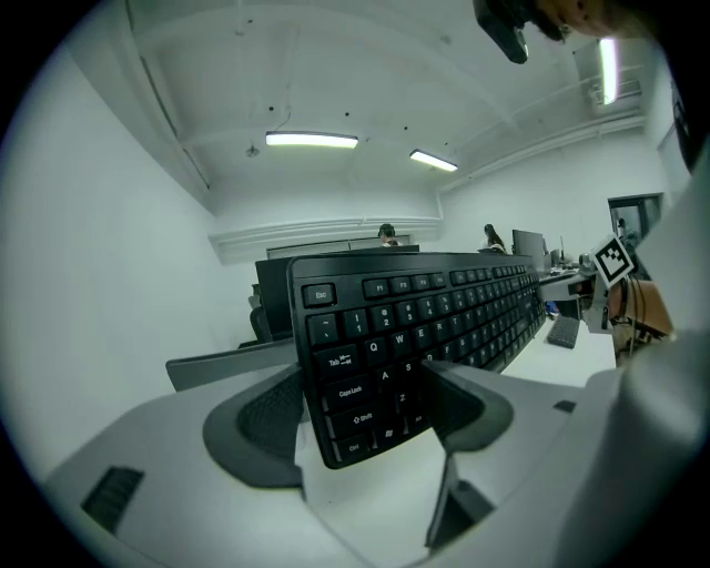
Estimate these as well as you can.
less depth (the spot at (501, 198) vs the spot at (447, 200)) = the spot at (501, 198)
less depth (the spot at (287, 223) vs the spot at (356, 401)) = the spot at (356, 401)
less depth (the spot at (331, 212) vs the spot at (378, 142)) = the spot at (378, 142)
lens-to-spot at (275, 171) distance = 2.70 meters
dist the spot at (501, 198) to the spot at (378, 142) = 2.65 meters
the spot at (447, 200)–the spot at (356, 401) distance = 4.89 meters
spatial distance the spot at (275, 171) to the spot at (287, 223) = 1.12 meters
